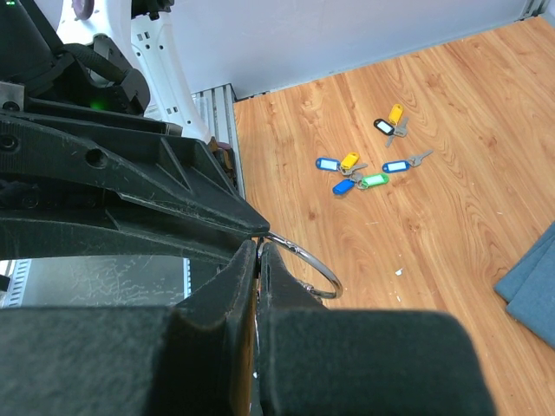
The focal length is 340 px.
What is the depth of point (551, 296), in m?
0.453
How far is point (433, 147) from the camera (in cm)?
62.7
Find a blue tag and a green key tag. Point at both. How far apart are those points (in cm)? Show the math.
Blue tag: at (345, 185), depth ≈ 61.4 cm
Green key tag: at (370, 181), depth ≈ 61.1 cm
Gap in the image plane ≈ 4.6 cm
Depth gap = 61.4 − 61.1 = 0.3 cm
Straight-line distance = √(gap in the image plane² + depth gap²) = √(4.6² + 0.3²) = 4.6 cm
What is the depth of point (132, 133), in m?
0.167
